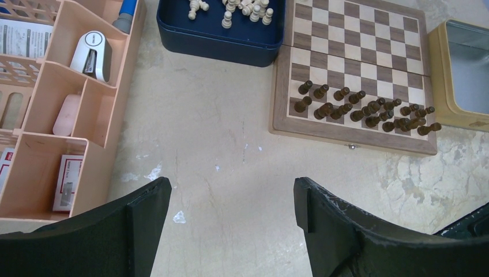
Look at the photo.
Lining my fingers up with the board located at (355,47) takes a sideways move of 7.7 in right.
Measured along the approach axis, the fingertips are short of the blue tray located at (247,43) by 10.3 in.
